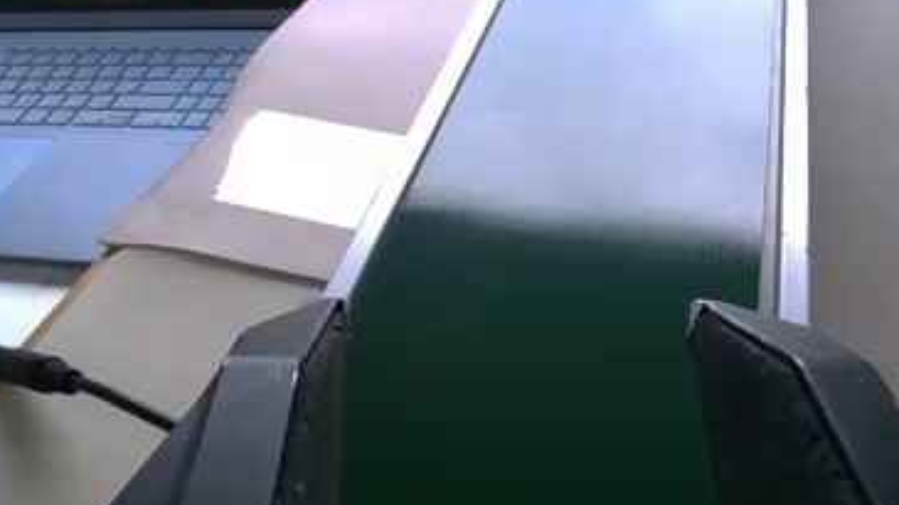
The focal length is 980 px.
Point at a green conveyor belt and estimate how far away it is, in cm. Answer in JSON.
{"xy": [584, 208], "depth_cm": 19.1}
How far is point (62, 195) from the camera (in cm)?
46.6
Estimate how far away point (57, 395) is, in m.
0.277
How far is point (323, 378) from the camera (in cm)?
8.4
